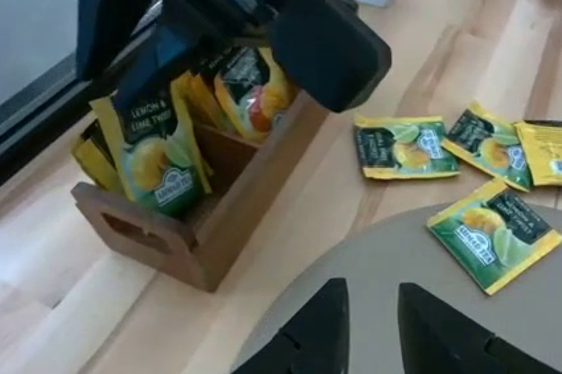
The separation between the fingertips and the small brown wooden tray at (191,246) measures 0.144 meters.
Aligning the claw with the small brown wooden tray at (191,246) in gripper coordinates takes 0.088 meters to the left and 0.032 meters down.
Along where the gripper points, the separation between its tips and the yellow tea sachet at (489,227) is 0.183 meters.
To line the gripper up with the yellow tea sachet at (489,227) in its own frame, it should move 0.094 meters to the right and 0.049 meters down.
